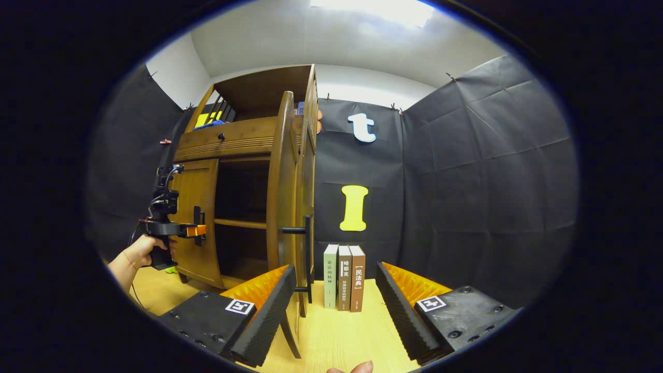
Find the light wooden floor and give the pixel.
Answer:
[331,336]

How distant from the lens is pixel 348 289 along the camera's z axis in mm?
467

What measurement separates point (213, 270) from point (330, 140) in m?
1.037

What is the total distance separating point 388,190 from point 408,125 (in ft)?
1.926

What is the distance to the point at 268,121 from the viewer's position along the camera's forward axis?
18.70 inches

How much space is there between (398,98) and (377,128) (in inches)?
21.25

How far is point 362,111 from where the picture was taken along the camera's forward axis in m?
1.141

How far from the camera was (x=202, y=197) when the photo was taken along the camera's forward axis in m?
0.432

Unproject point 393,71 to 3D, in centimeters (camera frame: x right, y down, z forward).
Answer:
(71.8, -159.2, 137.1)

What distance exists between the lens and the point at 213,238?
41.7cm

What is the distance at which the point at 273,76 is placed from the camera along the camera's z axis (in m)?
0.615

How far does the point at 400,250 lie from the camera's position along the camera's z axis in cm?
98.7

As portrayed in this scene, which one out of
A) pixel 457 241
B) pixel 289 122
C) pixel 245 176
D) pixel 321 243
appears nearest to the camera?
pixel 289 122

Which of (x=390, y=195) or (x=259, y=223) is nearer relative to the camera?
(x=259, y=223)

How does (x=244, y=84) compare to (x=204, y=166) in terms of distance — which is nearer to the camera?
(x=204, y=166)

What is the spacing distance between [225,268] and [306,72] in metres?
1.148

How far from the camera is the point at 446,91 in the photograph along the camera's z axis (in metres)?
0.651

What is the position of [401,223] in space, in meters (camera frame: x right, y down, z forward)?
(0.460, 0.250, 1.023)
